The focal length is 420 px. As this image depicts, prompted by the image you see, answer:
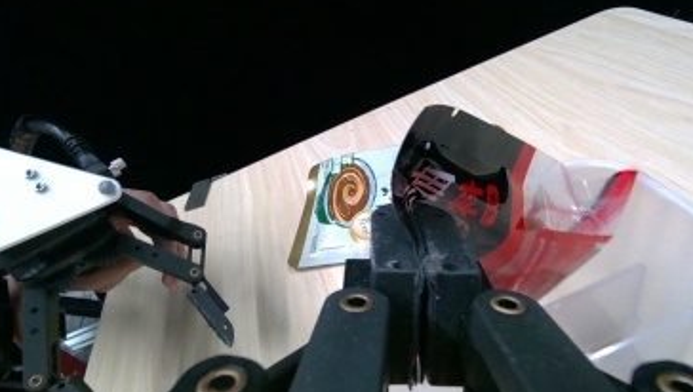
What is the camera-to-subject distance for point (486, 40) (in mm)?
1002

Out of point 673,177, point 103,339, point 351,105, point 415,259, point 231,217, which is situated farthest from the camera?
point 351,105

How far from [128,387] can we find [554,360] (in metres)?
0.314

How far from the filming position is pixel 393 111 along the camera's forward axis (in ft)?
1.460

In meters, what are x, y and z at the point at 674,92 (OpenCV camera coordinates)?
(0.268, -0.085, 0.323)

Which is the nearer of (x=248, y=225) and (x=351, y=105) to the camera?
(x=248, y=225)

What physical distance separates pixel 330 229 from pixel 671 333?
0.223 m

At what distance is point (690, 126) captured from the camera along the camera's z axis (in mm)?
292

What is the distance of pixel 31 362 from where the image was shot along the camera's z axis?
20.2 cm

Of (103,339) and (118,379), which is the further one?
(103,339)

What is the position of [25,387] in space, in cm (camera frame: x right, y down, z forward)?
(-15.1, 9.0, 20.0)

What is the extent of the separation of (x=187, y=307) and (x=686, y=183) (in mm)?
366

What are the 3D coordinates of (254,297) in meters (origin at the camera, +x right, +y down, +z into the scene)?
(-0.069, 0.076, 0.312)

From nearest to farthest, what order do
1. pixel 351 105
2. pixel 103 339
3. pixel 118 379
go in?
1. pixel 118 379
2. pixel 103 339
3. pixel 351 105

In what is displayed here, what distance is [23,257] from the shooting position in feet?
0.662

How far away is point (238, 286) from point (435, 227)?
0.263 m

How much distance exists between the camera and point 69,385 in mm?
206

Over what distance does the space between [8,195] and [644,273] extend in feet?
0.869

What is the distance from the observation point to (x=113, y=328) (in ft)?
1.108

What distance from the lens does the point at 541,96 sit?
379 mm

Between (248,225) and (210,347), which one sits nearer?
(210,347)

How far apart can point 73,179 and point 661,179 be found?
0.338 m

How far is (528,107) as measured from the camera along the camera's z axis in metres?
0.373
